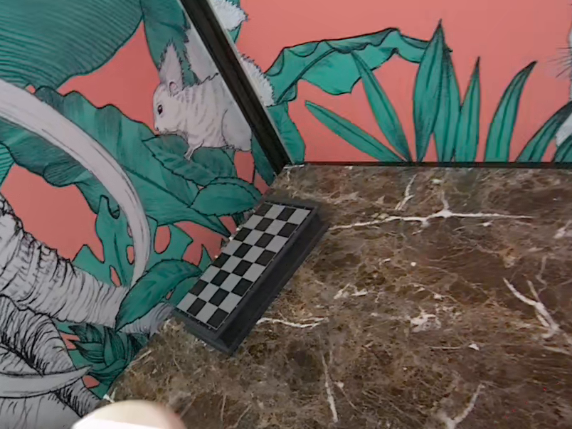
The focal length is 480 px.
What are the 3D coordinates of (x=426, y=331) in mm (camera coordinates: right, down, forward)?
(151, 122, 540)

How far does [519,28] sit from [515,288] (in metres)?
0.276

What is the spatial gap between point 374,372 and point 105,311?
0.444 meters

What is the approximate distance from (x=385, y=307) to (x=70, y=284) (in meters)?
0.462

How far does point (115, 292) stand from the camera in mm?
752

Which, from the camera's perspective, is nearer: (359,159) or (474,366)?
(474,366)

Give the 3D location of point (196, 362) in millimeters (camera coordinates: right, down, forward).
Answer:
(-131, 200, 663)

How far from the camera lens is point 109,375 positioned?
2.478 feet

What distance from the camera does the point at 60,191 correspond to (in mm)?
679

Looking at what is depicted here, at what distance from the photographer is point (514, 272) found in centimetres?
54.6

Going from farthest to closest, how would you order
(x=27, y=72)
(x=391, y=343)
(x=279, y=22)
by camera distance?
(x=279, y=22)
(x=27, y=72)
(x=391, y=343)

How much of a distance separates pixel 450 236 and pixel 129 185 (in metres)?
0.484

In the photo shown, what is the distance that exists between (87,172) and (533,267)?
1.970 feet

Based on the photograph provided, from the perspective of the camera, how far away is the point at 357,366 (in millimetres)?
545

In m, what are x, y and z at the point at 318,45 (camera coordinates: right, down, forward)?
(0.045, -0.238, 0.760)

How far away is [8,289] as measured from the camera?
633 millimetres

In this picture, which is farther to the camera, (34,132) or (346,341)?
(34,132)

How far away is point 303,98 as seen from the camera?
0.850 m

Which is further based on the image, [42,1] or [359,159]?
[359,159]

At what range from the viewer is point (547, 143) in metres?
0.657

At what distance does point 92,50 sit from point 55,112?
4.24 inches

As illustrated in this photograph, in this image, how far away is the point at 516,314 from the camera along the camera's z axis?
20.02 inches

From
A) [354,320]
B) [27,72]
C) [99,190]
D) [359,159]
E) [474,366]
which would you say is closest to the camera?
[474,366]
